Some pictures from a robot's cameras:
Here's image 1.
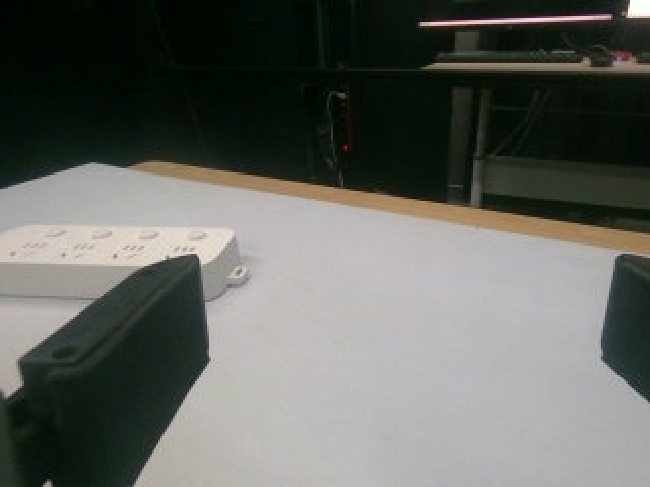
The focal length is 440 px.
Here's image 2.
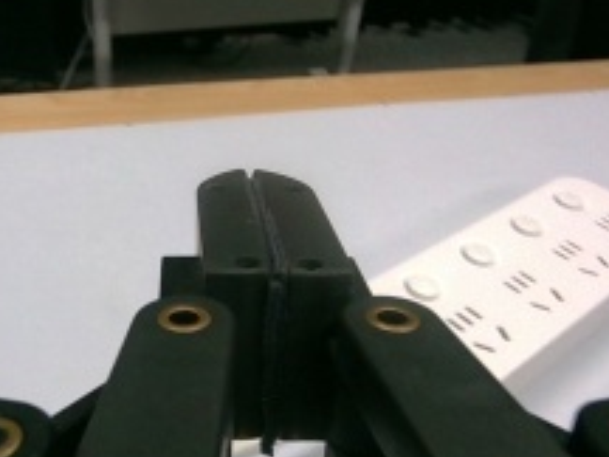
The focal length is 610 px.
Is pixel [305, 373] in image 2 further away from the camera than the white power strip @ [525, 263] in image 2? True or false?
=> False.
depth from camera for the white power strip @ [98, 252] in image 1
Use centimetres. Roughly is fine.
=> ~35 centimeters.
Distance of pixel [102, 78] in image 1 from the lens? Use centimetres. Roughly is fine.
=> ~129 centimeters.
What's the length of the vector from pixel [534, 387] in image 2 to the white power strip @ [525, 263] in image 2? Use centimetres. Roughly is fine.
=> ~6 centimeters.
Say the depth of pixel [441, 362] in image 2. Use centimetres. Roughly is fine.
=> ~7 centimeters.
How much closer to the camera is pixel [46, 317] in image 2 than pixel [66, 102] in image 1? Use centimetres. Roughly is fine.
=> 91 centimeters.
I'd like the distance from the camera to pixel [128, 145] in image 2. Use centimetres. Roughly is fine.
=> ~41 centimeters.
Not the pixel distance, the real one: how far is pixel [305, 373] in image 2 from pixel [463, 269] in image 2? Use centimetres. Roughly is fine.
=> ~23 centimeters.
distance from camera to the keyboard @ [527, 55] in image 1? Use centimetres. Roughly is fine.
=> ~138 centimeters.
